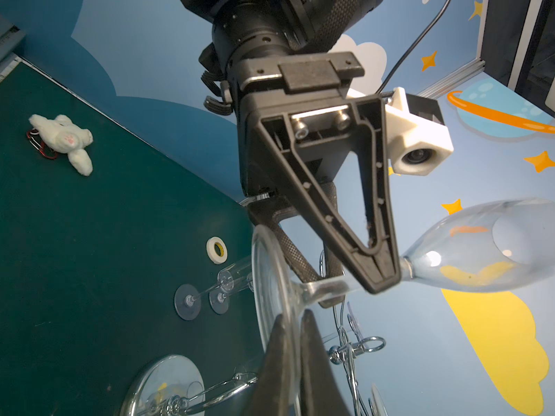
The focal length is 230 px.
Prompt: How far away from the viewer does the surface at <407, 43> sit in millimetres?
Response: That's 617 millimeters.

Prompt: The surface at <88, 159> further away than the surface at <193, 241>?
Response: nope

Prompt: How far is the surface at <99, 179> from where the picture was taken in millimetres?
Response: Depth: 476 millimeters.

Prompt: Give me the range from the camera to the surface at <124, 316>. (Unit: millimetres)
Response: Maybe 418 millimeters.

